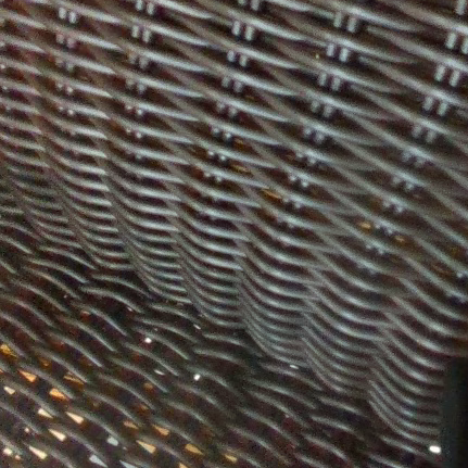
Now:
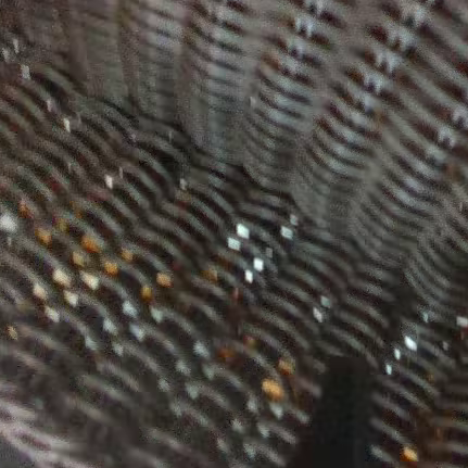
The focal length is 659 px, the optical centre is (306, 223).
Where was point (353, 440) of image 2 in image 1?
on the gripper
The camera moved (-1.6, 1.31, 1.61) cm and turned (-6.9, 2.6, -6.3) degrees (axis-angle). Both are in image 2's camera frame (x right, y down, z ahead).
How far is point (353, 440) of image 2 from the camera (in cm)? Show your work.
Match in image 1: it moves with the camera, so can't triangulate
Depth ≈ 9.5 cm
